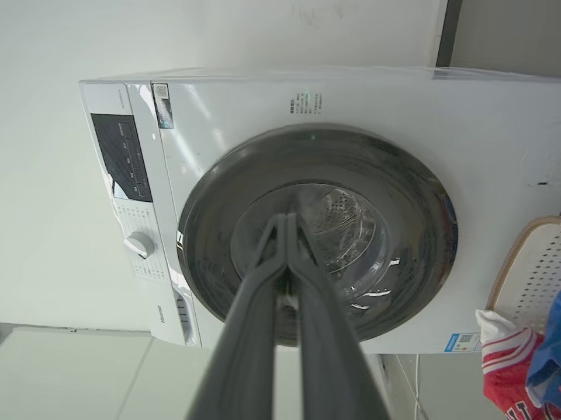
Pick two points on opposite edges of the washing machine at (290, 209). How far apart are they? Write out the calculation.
Physical span ≈ 81.5 cm
Endpoints: (113, 208), (560, 211)
Apparent span = sqrt((560 - 113)^2 + (211 - 208)^2) = 447 px
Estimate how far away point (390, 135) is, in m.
0.439
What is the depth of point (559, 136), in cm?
43.7
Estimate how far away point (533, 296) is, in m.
0.503
